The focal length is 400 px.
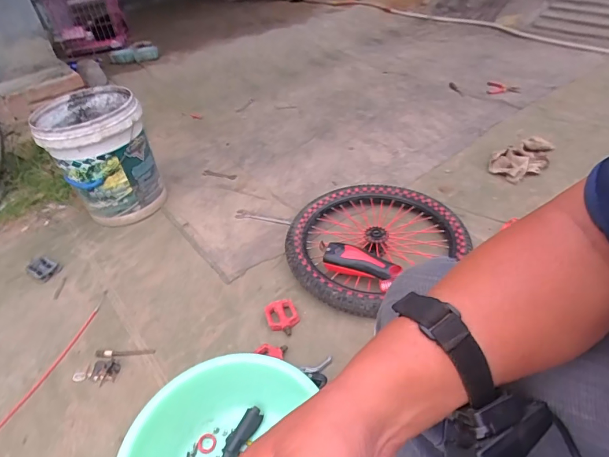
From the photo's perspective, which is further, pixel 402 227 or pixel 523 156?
pixel 523 156

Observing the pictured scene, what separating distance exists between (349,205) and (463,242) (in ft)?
1.188

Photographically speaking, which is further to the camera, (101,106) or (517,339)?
(101,106)

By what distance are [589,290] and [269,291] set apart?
2.863 feet

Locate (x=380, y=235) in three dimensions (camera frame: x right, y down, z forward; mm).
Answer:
(207, 20, 1077)

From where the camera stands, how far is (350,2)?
7.809 ft

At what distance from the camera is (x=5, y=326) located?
3.362ft

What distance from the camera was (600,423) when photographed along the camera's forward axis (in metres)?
0.285

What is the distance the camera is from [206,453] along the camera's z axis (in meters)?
0.744

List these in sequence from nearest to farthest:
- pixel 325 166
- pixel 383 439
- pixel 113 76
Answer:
pixel 383 439
pixel 325 166
pixel 113 76

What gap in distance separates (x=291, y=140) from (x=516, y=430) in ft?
5.133

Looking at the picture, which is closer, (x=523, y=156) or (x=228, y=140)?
(x=523, y=156)

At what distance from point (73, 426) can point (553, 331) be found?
0.909 metres

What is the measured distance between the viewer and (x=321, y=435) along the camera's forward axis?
0.219 m

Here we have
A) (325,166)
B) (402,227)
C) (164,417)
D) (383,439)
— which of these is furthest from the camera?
(325,166)

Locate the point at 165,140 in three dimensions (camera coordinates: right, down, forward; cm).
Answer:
(-65.0, -40.9, 185.1)

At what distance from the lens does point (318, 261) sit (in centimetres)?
107.7

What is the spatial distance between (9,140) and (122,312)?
109.4 centimetres

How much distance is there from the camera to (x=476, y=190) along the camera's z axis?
124.4cm

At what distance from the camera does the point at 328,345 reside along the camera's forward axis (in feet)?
2.970

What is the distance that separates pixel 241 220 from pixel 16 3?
1263 millimetres

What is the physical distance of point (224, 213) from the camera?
1365mm

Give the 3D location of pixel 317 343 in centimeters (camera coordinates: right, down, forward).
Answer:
(3.0, 26.2, 90.4)
